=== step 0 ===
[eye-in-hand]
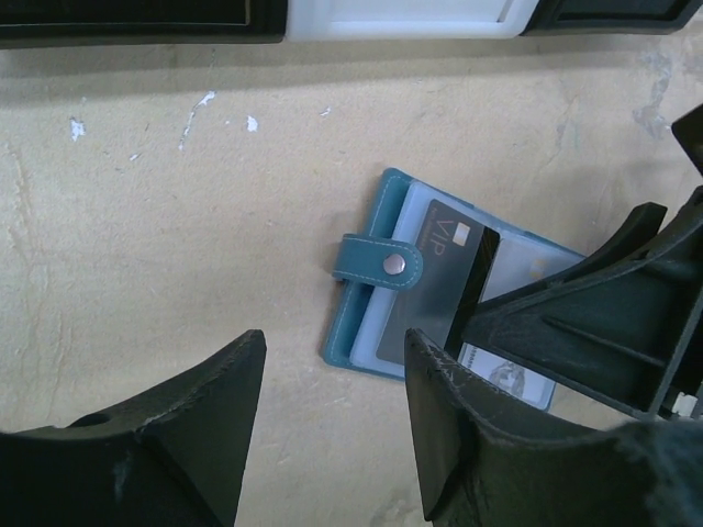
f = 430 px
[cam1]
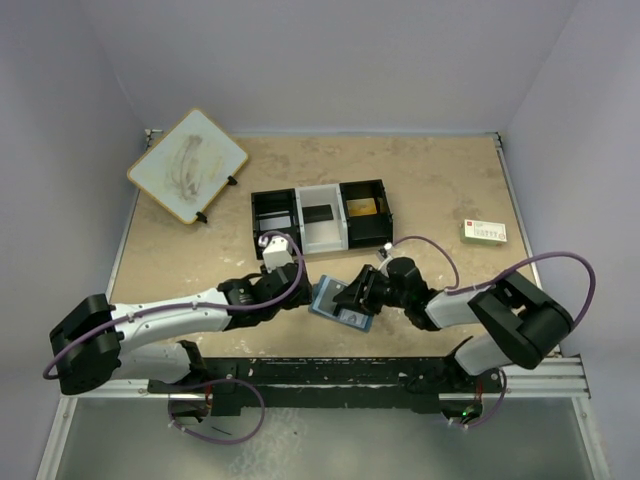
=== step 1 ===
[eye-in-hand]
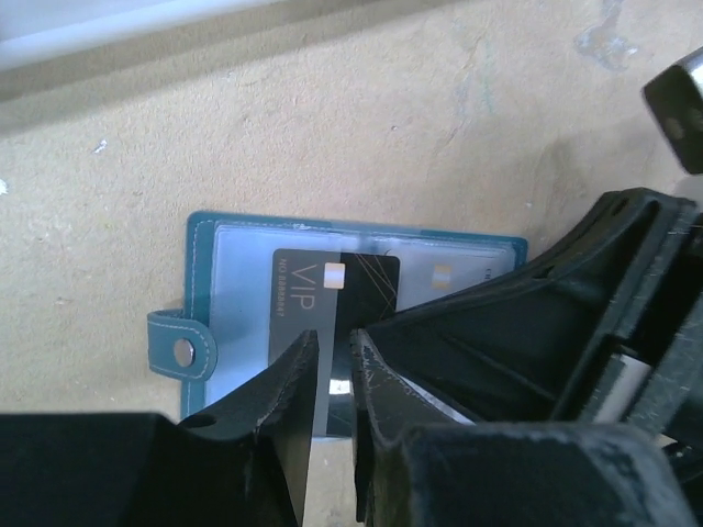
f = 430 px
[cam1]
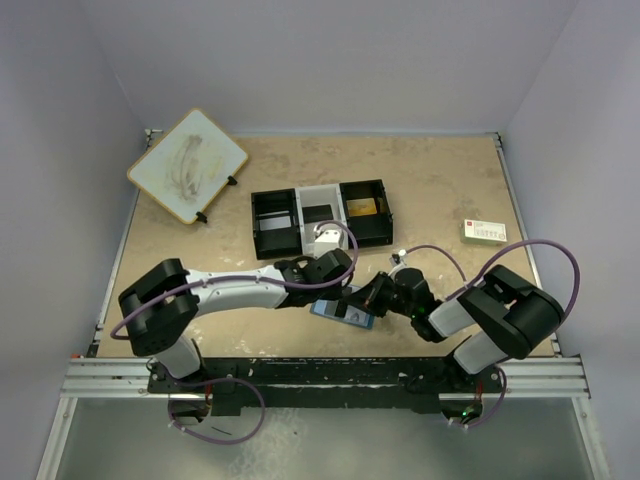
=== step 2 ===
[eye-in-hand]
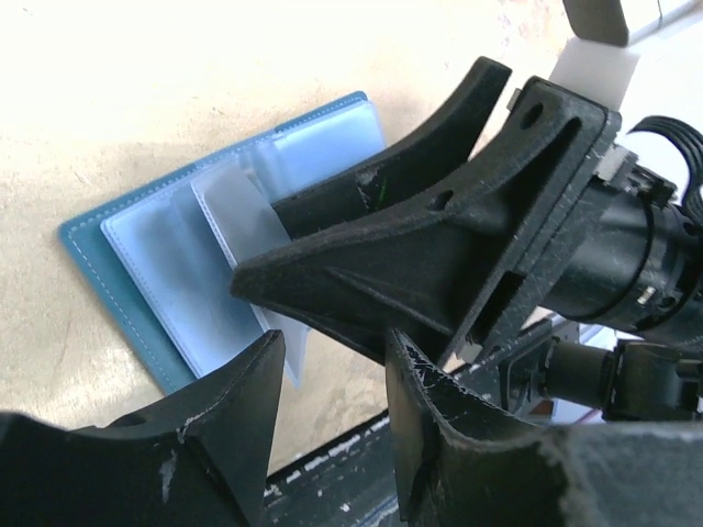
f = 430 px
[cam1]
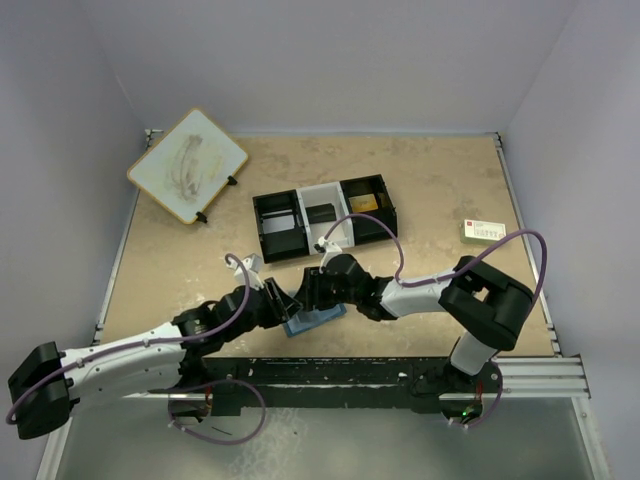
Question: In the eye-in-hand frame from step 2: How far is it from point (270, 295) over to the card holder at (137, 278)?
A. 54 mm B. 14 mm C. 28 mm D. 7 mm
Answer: A

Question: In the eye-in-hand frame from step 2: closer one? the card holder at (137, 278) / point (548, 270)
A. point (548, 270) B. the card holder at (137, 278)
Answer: A

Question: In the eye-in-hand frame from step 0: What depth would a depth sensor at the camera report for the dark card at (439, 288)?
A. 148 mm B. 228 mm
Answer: B

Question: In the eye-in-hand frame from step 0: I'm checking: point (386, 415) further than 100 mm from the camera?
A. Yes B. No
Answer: A

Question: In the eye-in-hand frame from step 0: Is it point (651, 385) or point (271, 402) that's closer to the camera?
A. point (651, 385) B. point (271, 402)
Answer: A

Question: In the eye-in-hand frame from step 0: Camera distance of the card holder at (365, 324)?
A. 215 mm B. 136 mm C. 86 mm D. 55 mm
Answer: A

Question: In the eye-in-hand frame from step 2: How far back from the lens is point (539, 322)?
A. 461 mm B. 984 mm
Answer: A

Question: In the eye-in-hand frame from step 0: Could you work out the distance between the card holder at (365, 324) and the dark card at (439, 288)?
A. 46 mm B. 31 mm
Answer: A

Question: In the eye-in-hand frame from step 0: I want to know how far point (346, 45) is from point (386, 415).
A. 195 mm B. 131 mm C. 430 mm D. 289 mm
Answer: A

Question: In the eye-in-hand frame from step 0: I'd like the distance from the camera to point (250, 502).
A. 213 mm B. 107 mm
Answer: A

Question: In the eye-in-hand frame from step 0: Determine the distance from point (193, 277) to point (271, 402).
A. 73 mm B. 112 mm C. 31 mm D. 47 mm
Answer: A

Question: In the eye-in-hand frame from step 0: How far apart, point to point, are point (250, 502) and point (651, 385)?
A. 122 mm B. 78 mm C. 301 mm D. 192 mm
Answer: D

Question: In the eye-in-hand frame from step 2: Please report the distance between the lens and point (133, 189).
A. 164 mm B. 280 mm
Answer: A

